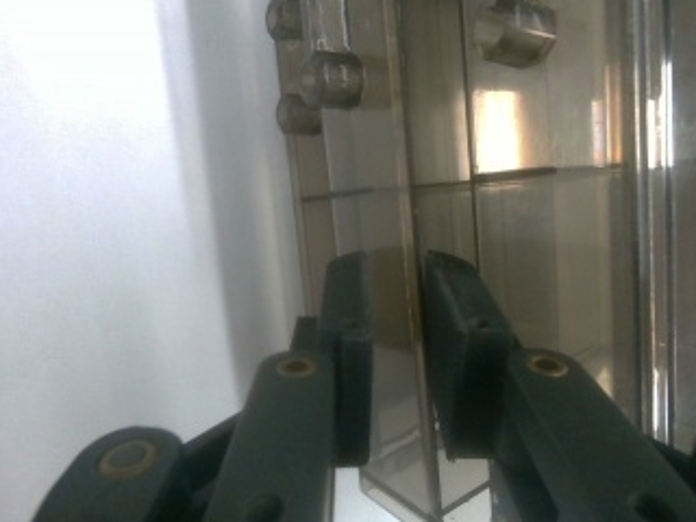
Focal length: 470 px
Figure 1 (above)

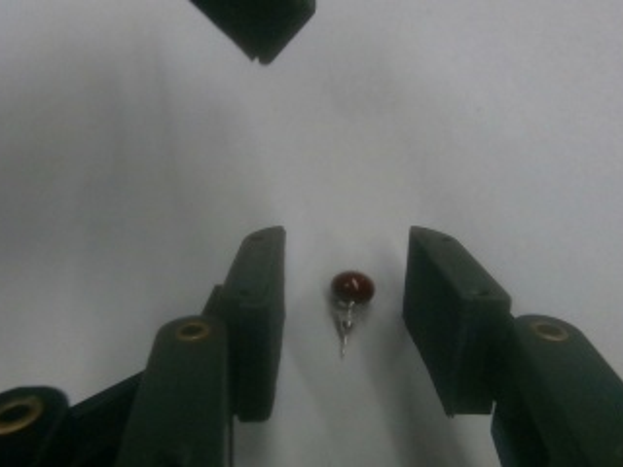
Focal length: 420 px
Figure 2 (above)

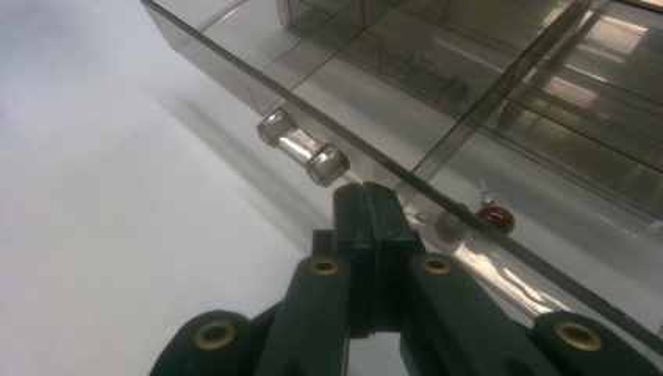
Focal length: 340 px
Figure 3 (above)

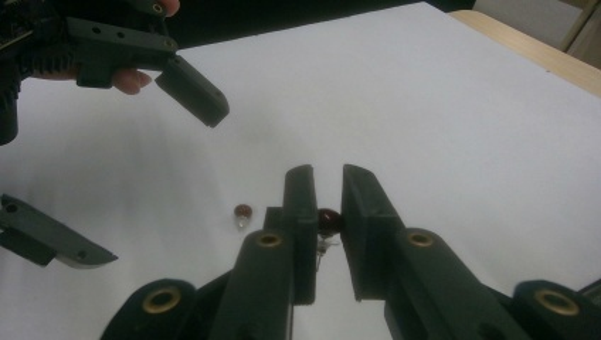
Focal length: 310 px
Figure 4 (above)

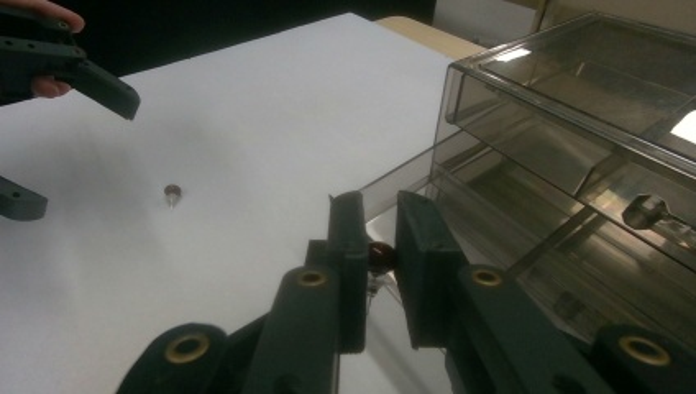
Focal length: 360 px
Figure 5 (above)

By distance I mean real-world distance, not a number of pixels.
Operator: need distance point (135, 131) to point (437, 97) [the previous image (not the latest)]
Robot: Approximately 270 millimetres.
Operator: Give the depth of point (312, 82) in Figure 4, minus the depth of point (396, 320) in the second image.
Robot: 191 millimetres.
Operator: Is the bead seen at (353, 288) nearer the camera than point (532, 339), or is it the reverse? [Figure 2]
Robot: Point (532, 339).
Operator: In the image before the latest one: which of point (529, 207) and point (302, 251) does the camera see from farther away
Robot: Point (529, 207).
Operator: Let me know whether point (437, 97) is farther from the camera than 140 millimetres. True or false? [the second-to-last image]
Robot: True.
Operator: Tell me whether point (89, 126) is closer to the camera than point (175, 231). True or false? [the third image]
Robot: False.
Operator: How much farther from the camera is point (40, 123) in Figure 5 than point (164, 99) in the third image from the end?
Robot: 144 millimetres.
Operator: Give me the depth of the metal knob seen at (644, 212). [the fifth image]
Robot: Approximately 126 millimetres.
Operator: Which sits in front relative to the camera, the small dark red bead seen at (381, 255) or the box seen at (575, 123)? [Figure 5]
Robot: The small dark red bead.
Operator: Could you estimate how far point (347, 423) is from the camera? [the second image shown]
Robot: Approximately 100 millimetres.
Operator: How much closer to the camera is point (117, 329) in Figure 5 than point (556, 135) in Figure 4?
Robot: 56 millimetres.
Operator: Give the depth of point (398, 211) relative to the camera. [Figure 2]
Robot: Approximately 130 millimetres.
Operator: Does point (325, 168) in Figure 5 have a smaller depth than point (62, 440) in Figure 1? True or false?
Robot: False.
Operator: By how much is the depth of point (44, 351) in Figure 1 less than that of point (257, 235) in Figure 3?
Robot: 29 millimetres.
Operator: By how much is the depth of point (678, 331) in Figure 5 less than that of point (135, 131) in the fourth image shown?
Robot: 113 millimetres.
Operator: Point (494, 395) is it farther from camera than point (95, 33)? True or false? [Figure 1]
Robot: False.
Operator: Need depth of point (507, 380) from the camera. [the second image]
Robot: Approximately 61 millimetres.
